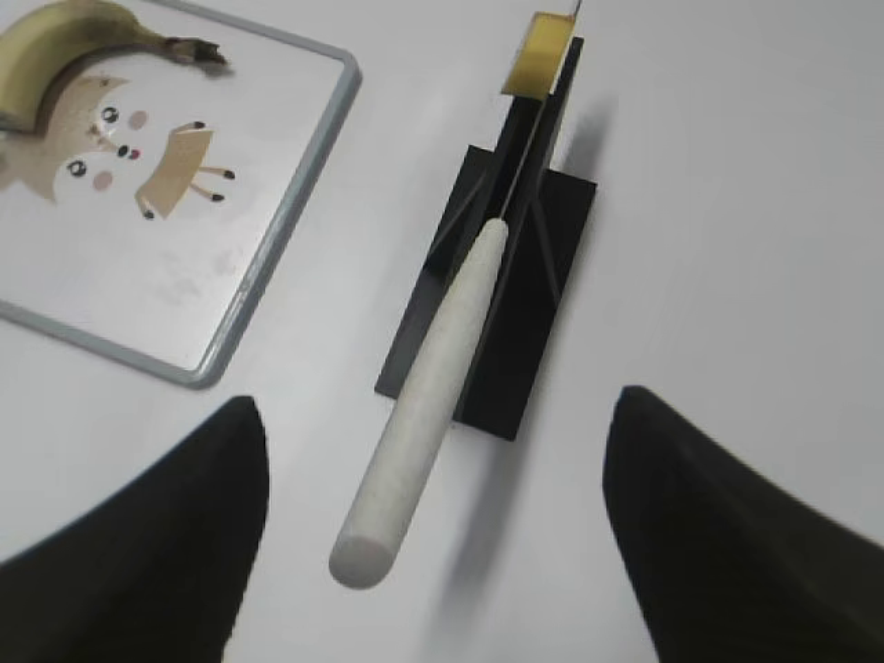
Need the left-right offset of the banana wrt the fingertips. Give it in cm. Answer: 21.1 centimeters to the left.
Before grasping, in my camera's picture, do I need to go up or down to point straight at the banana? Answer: Up.
